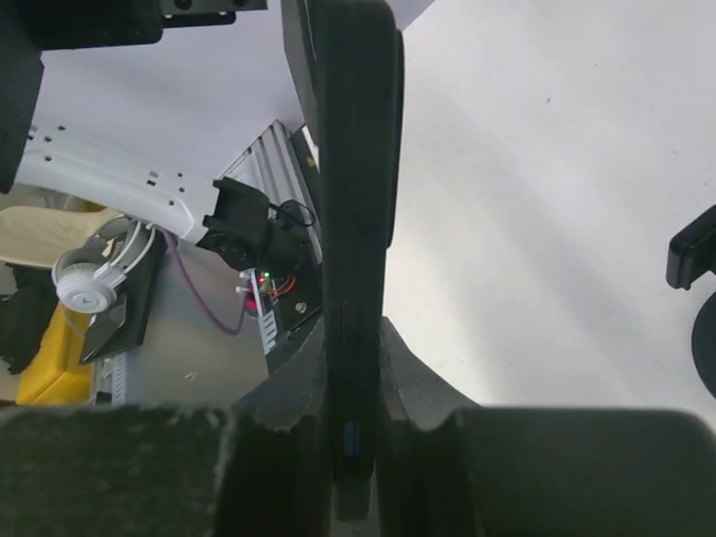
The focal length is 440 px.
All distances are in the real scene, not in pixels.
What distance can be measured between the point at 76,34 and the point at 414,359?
16.2 centimetres

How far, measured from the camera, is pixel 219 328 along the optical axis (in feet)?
2.12

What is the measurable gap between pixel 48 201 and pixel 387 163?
3.35 meters

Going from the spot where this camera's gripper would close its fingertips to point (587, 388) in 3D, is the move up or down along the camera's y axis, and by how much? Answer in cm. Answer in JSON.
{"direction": "down", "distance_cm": 6.9}

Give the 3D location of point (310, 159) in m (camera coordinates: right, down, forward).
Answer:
(-0.076, -0.179, 0.678)

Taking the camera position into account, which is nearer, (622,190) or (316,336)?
(316,336)

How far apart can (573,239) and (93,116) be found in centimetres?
71.1

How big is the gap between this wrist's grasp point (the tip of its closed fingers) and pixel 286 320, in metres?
0.42

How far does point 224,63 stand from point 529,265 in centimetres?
56.5

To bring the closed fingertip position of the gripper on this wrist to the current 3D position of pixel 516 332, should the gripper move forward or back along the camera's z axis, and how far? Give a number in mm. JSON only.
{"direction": "forward", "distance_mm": 228}

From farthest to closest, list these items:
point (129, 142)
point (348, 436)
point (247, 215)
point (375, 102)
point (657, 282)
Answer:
point (129, 142)
point (247, 215)
point (657, 282)
point (348, 436)
point (375, 102)

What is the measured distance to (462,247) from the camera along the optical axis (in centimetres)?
44.3

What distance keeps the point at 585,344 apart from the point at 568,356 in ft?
0.05

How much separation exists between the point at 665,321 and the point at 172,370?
645mm

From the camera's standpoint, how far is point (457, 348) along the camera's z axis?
40.6 cm

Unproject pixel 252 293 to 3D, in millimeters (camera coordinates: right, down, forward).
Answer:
(-155, 28, 632)

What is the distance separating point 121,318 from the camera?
2.605 feet

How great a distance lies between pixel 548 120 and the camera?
435 millimetres

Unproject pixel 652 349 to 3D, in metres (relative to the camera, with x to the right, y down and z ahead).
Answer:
(0.212, 0.054, 0.312)

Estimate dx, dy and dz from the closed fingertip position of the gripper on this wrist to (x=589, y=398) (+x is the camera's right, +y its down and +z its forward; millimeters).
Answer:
(174, 76, 176)

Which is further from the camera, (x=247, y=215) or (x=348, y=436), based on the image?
(x=247, y=215)

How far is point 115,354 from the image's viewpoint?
0.80 metres

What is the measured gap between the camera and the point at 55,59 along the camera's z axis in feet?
2.00

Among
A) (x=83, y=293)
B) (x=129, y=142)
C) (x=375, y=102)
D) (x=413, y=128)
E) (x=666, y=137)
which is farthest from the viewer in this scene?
(x=83, y=293)

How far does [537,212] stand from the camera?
0.41 meters

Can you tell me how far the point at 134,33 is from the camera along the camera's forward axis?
6.18 inches

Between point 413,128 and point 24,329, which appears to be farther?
point 24,329
